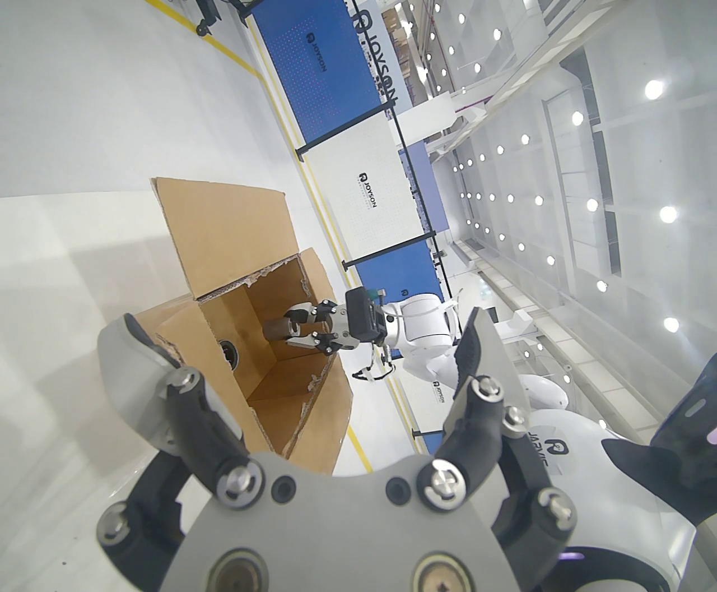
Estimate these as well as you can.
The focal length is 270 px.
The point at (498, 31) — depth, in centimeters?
466.5 centimeters

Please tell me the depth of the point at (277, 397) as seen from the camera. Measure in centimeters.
48.8 centimeters

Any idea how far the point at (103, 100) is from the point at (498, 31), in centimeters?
688.8 centimeters

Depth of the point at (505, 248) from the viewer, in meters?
7.364 meters

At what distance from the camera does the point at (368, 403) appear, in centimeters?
301.2 centimeters

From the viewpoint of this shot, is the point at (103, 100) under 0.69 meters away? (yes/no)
no

